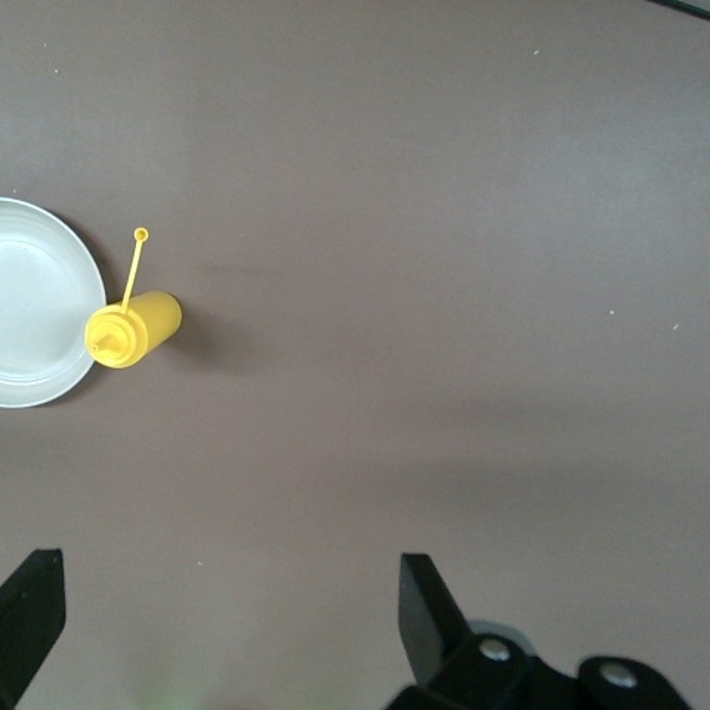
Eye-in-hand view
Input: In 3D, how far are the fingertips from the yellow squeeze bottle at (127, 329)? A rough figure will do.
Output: 276 mm
